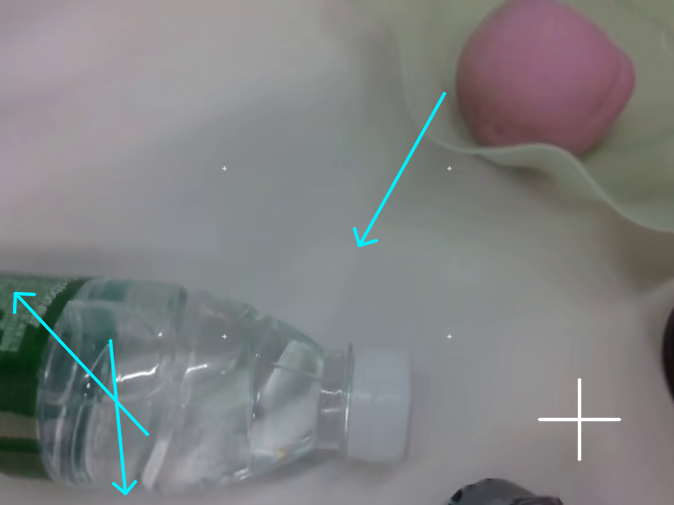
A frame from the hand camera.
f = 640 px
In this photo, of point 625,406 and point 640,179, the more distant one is point 640,179.
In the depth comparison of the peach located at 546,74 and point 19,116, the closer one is the peach located at 546,74.
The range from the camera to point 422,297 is 23.6 cm.
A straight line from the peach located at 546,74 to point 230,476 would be 16.6 cm long.
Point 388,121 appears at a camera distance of 27.6 cm.
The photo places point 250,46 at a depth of 29.9 cm.
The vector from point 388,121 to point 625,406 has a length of 14.5 cm.
